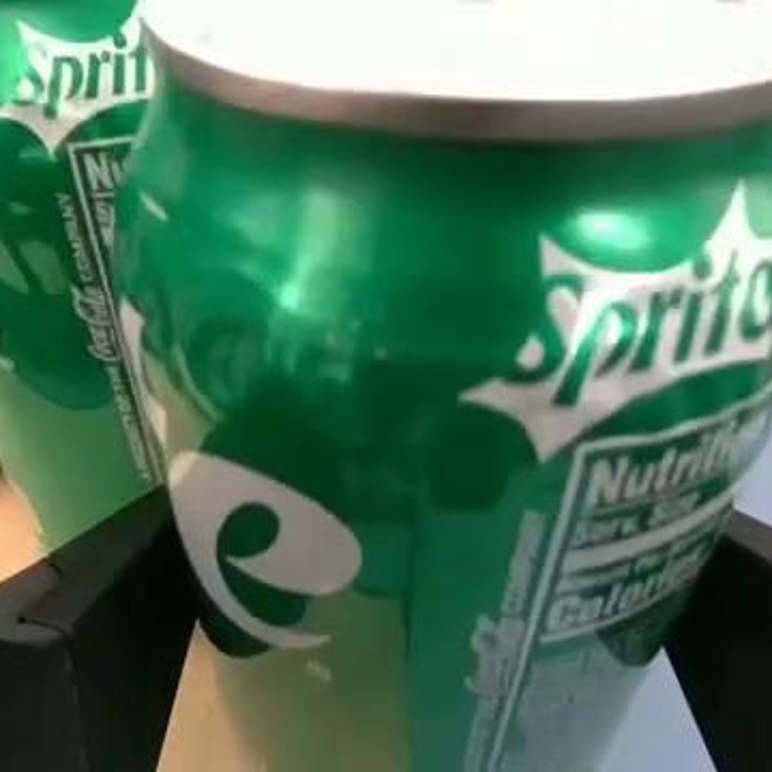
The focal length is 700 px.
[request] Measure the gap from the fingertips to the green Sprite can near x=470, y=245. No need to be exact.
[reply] 6cm.
